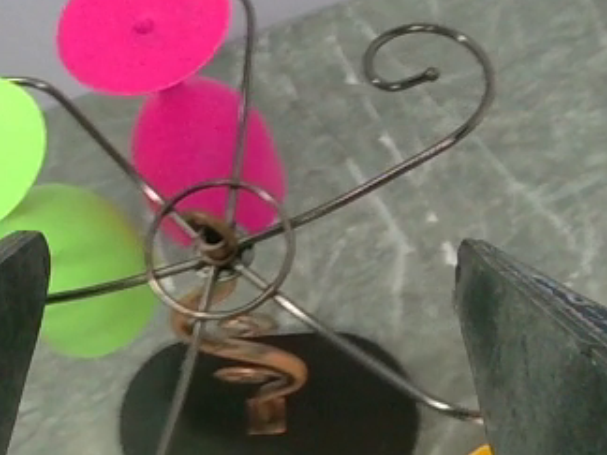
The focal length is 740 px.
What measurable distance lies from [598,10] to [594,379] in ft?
2.289

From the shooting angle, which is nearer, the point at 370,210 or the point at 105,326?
the point at 105,326

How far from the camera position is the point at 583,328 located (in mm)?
105

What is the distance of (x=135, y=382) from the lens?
21.96 inches

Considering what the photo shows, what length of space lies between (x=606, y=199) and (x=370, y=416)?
0.890 feet

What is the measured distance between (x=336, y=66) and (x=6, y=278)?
1.932 ft

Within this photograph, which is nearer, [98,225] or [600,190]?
[98,225]

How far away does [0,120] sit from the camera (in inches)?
10.92

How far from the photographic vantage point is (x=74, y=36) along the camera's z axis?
29.7 cm

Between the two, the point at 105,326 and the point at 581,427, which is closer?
the point at 581,427

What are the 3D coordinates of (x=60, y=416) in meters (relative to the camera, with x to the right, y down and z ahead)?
(-0.187, 0.145, 0.567)

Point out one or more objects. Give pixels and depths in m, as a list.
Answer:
- rack (306, 437): 0.539 m

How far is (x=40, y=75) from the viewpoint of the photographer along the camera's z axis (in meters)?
0.649

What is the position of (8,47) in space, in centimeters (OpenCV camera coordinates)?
(-25.4, -15.5, 60.5)

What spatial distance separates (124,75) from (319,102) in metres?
0.402

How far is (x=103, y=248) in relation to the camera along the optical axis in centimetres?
35.4

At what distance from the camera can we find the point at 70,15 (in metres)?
0.301

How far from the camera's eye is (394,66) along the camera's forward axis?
0.691 metres
